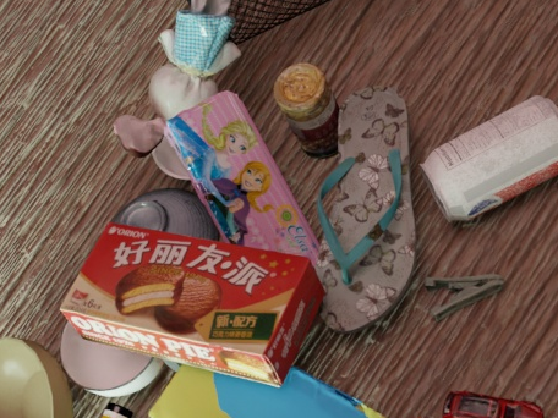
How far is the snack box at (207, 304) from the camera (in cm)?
108.5
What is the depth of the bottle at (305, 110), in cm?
117.6
